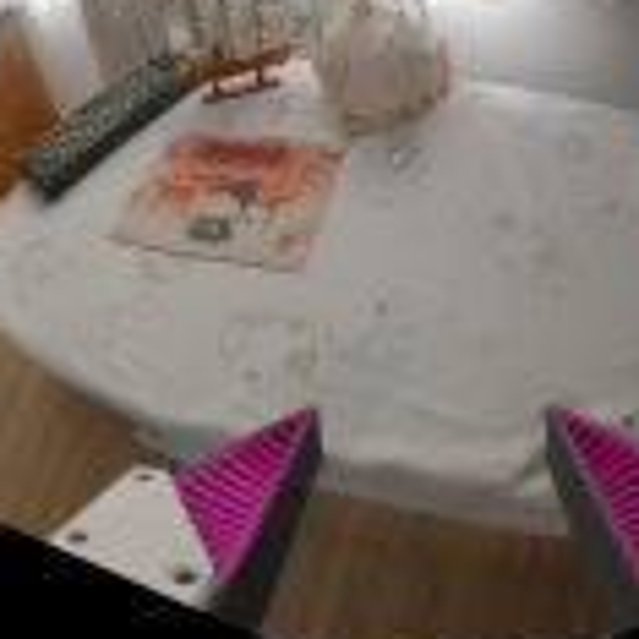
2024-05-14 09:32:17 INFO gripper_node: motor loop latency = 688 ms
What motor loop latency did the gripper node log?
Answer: 688 ms
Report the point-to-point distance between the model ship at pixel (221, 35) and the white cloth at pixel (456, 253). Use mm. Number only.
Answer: 461
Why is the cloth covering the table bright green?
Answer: It isn't green; it's white.
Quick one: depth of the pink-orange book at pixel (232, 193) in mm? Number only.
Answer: 552
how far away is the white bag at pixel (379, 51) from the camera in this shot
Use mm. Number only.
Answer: 508
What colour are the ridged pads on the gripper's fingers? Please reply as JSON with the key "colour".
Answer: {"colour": "magenta"}
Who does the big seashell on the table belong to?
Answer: The photo can't tell me who owns the seashell.
